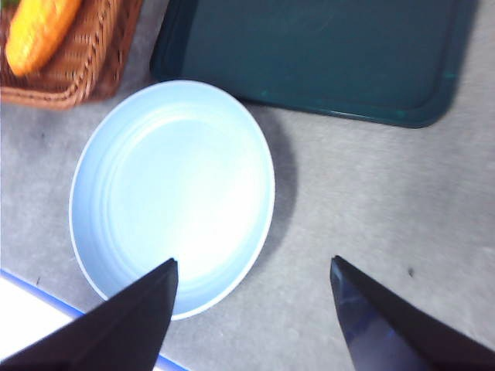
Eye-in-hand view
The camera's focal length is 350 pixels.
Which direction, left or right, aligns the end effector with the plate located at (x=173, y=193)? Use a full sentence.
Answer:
Horizontally, the plate is offset from the gripper to the left.
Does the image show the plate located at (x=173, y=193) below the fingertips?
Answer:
No.
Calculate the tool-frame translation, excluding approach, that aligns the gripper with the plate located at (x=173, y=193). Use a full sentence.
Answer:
The alignment correction needed for the plate located at (x=173, y=193) in gripper coordinates is 7 centimetres left and 5 centimetres down.
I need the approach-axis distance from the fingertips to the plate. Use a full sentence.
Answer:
For the fingertips to be even with the plate, the arm must advance 18 centimetres.
